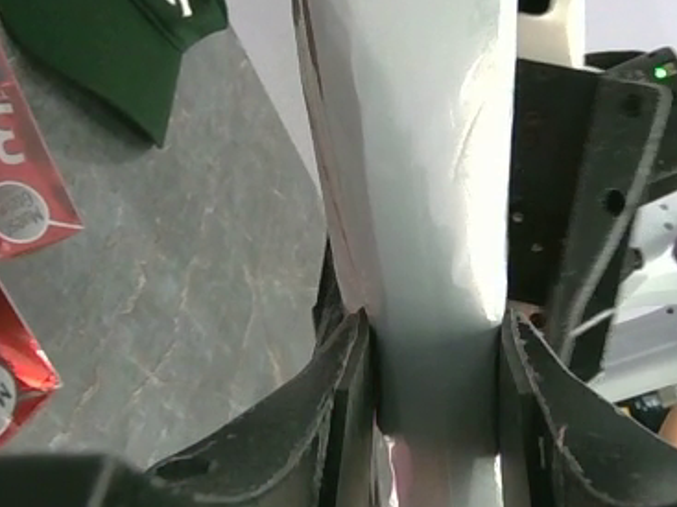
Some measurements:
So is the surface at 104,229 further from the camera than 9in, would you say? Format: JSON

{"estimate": true}

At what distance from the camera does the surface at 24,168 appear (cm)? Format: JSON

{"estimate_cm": 33.9}

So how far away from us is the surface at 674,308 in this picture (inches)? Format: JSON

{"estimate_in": 20.0}

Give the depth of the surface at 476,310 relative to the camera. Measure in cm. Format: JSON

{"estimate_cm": 13.4}

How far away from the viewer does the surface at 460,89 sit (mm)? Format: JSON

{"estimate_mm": 124}

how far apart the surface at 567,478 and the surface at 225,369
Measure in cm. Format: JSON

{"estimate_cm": 46.0}

